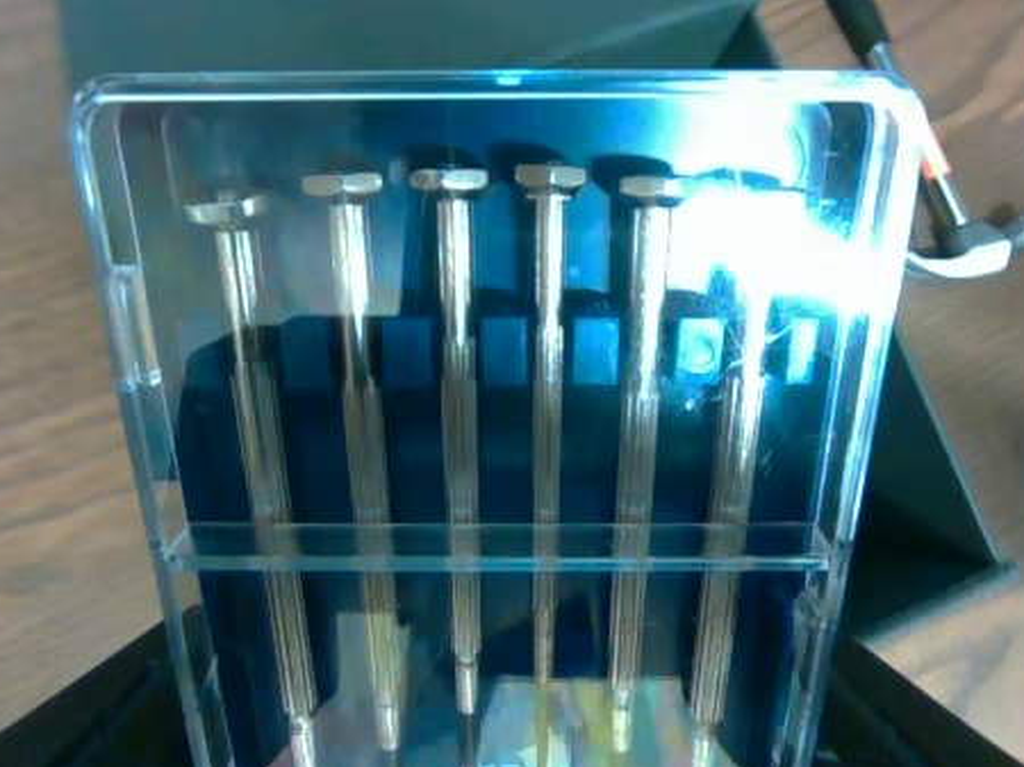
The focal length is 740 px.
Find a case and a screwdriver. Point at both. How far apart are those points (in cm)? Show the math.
Case: at (497, 294), depth: about 7.0 cm
Screwdriver: at (224, 215), depth: about 6.6 cm
Gap across the image: about 2.5 cm
Depth gap = 7.0 - 6.6 = 0.4 cm
Distance = sqrt(gap across the image^2 + depth gap^2) = sqrt(2.5^2 + 0.4^2) = 2.5 cm
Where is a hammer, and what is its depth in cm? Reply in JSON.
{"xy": [977, 242], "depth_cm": 29.0}
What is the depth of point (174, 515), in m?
0.076
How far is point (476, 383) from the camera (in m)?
0.072
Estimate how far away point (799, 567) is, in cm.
7.6
